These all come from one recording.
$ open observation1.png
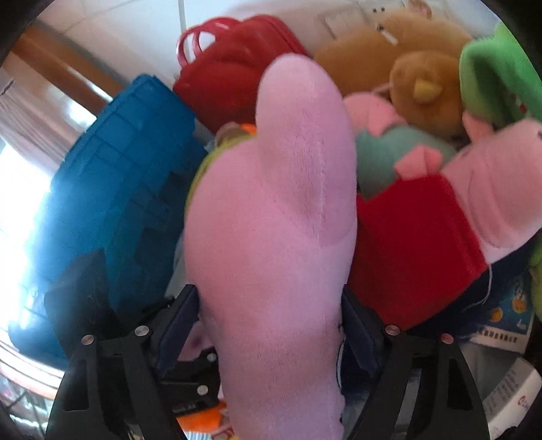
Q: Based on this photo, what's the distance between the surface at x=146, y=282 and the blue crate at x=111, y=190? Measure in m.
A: 0.165 m
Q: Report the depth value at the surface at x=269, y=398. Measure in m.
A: 0.078 m
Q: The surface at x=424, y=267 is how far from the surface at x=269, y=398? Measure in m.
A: 0.108 m
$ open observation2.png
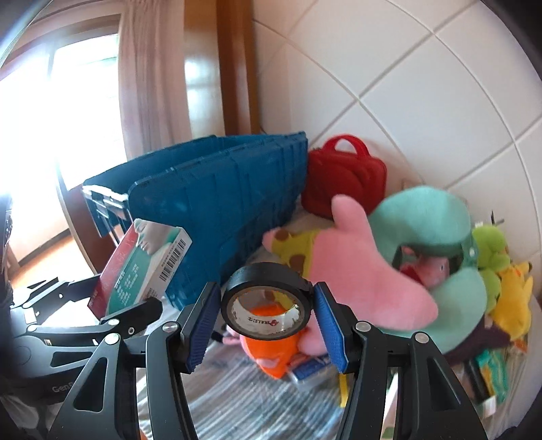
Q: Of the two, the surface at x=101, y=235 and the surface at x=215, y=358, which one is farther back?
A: the surface at x=101, y=235
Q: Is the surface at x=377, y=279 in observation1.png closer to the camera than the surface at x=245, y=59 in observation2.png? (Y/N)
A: Y
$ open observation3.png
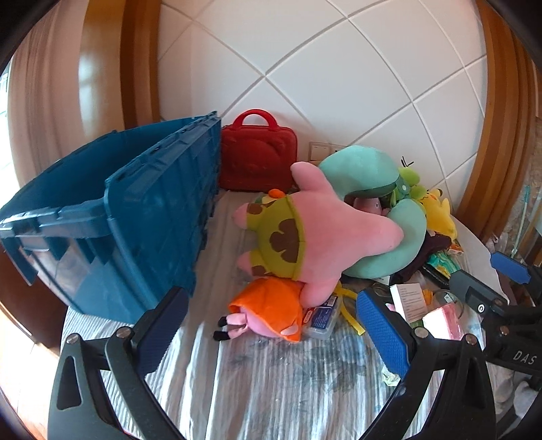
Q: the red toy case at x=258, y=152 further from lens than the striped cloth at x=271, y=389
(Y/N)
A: Y
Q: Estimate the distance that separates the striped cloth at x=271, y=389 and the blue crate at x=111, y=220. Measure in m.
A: 0.317 m
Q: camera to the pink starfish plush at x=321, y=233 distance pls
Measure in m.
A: 0.290 m
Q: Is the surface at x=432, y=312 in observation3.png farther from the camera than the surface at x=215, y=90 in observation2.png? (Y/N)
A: N
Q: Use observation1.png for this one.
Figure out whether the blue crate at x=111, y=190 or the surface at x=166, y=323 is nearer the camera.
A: the surface at x=166, y=323
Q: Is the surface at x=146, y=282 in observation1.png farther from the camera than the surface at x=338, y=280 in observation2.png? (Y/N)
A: Y
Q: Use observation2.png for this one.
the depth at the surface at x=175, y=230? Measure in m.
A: 0.159 m
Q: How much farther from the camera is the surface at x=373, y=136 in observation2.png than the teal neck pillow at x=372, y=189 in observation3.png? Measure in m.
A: 0.214 m
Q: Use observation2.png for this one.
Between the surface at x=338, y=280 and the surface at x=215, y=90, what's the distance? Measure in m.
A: 0.919 m
